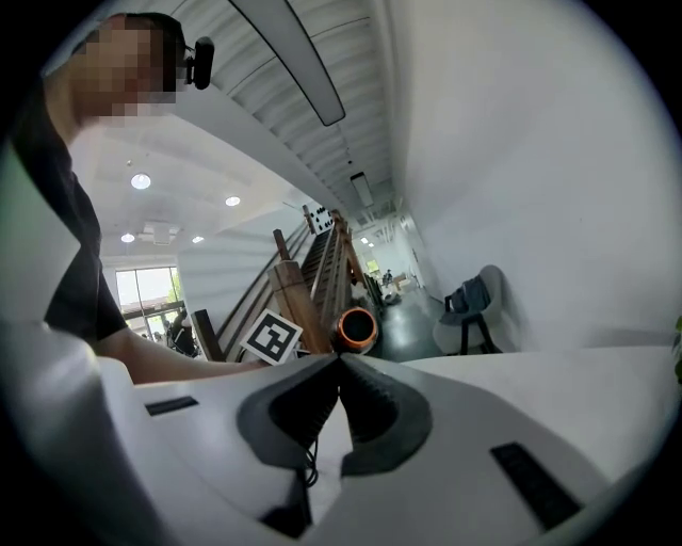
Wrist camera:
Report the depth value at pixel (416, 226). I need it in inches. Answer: The depth is 100 inches.
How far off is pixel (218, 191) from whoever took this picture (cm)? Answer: About 454 centimeters.
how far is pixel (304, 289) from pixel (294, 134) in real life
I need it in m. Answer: 1.57 meters
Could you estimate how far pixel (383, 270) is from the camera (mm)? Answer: I'd estimate 5169 millimeters.
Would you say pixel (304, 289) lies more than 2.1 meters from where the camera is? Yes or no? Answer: no
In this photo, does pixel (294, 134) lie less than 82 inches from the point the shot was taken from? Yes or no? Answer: yes
